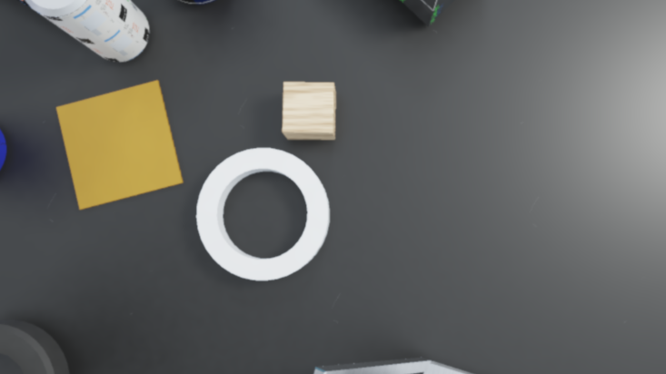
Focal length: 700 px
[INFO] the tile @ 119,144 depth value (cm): 61
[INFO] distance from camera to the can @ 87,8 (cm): 49
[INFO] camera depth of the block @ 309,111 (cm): 56
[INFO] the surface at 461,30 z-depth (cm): 60
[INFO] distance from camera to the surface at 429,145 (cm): 60
